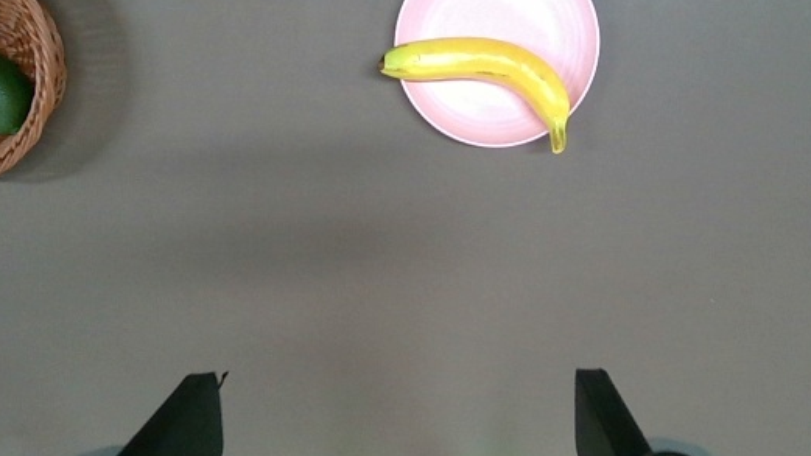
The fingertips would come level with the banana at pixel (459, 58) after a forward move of 41.4 cm.
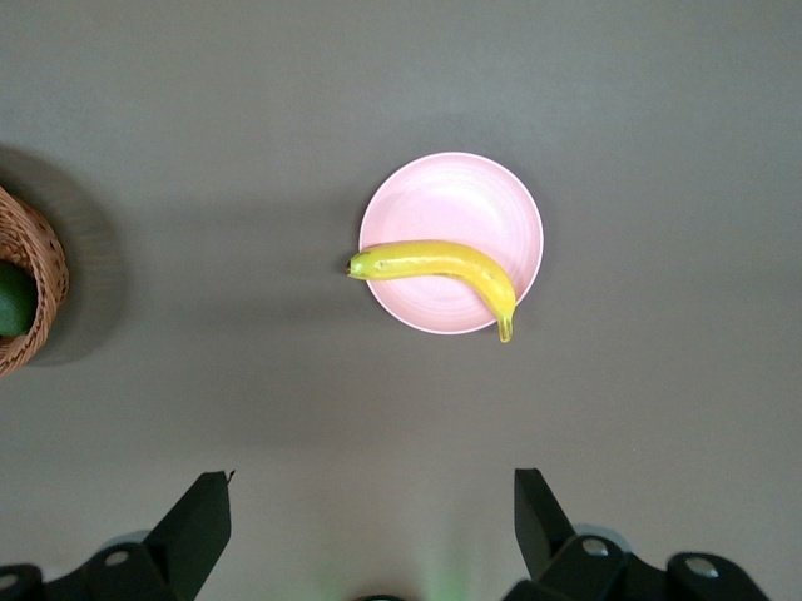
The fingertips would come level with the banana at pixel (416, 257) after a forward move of 35.0 cm.
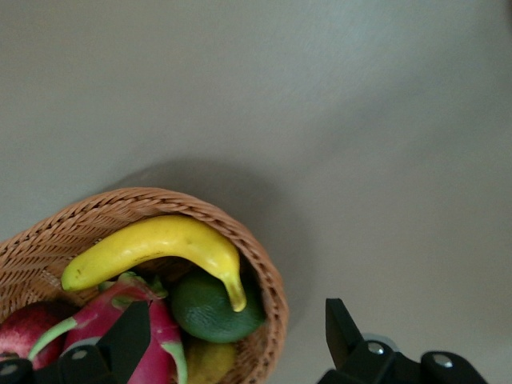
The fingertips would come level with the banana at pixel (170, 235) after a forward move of 11.4 cm.
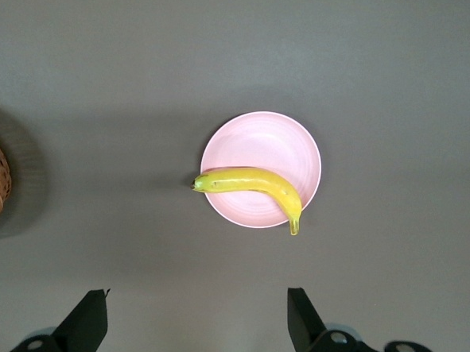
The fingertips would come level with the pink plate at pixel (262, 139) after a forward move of 35.8 cm.
